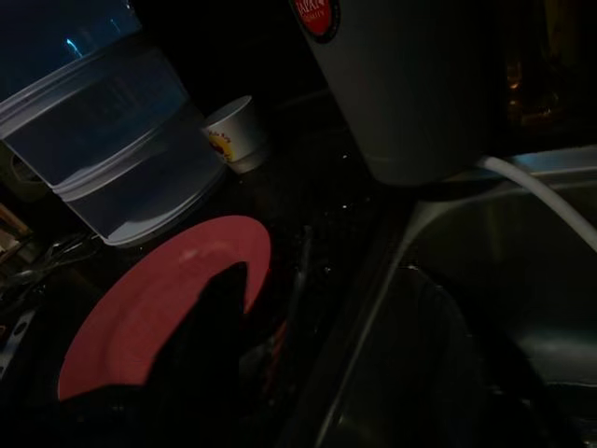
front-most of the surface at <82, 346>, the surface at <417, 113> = The surface at <417, 113>
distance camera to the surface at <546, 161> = 306 mm
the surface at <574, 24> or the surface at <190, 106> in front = The surface at <574, 24>
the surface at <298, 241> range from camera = 345 mm
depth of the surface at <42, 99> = 418 mm
